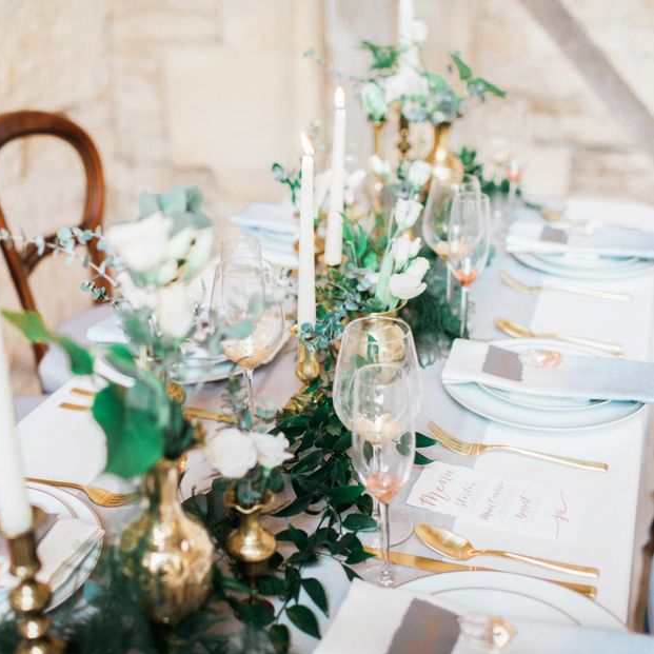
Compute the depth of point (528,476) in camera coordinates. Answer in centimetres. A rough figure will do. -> Roughly 140 centimetres
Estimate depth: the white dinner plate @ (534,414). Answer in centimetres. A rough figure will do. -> Roughly 150 centimetres
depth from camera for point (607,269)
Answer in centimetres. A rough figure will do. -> Roughly 193 centimetres
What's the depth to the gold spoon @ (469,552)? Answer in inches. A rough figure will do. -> Roughly 50 inches
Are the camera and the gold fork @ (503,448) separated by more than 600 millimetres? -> Yes
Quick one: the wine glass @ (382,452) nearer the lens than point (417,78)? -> Yes
